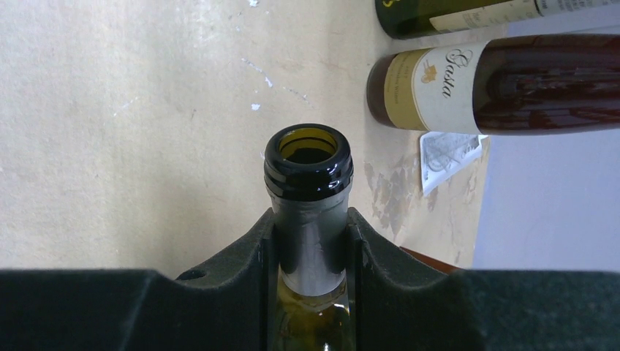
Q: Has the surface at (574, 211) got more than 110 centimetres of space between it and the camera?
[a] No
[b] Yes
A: [a]
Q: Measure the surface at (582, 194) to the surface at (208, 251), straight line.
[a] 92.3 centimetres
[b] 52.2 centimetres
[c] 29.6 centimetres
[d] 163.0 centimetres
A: [b]
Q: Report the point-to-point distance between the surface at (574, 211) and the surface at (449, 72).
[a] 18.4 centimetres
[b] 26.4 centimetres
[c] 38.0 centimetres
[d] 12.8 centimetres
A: [c]
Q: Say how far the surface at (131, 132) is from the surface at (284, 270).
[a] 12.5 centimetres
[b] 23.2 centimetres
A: [a]
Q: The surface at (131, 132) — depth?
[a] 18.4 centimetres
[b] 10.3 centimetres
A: [a]
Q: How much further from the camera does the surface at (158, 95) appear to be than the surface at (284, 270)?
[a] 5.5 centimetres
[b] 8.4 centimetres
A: [a]
